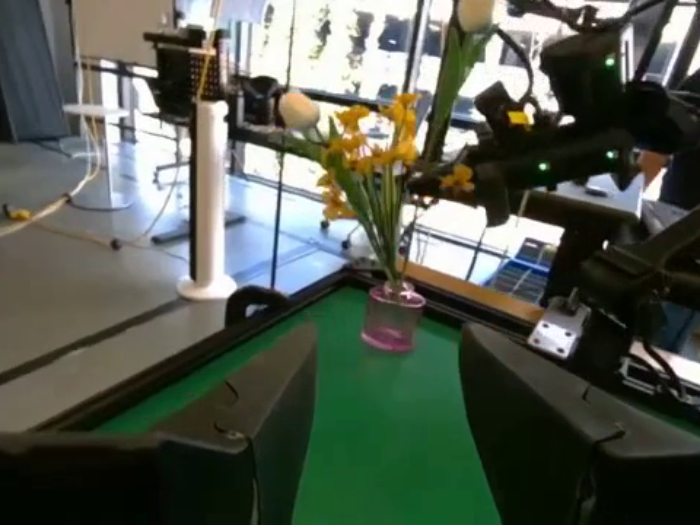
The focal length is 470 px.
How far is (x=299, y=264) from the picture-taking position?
2731mm

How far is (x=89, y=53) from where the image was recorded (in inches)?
145.51

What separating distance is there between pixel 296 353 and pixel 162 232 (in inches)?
118.79

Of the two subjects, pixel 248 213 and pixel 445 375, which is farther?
pixel 248 213

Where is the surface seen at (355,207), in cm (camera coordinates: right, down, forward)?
(0.5, -6.1, 52.8)

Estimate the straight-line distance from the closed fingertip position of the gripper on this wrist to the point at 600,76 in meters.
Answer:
0.414

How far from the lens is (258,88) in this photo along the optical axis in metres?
2.496

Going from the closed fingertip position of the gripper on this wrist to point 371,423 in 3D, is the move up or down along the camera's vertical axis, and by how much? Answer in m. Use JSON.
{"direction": "down", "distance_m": 0.137}

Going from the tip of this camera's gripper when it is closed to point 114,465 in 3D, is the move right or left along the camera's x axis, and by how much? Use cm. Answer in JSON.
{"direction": "left", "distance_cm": 2.4}

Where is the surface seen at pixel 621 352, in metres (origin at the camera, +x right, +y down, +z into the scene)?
(0.323, 0.107, 0.564)

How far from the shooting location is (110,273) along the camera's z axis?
7.669 ft

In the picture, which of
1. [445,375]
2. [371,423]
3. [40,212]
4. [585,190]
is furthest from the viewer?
[40,212]

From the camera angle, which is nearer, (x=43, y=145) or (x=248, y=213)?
(x=248, y=213)

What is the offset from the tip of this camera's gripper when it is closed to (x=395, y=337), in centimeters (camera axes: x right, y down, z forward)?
(4.8, 7.1, 46.8)

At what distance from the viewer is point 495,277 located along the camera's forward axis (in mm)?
2409

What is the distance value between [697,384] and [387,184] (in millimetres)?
453

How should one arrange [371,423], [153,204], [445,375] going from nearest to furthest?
[371,423] → [445,375] → [153,204]

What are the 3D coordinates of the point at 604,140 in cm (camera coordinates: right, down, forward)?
(23.6, -11.3, 44.3)

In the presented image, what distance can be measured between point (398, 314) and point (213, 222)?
175.2 cm

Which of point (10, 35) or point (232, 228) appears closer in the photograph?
point (232, 228)

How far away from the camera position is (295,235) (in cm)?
311.8

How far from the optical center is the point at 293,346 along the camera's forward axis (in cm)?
9.2

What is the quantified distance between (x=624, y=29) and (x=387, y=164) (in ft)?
0.784

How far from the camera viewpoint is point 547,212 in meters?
0.871

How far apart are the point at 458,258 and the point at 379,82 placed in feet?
4.624

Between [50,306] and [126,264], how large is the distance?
49.9cm

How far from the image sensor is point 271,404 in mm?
68
